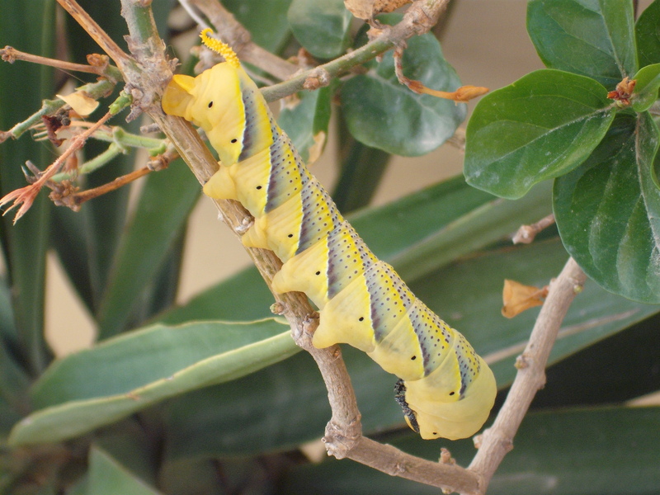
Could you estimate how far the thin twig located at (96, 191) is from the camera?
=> Estimated at 18.5 centimetres.
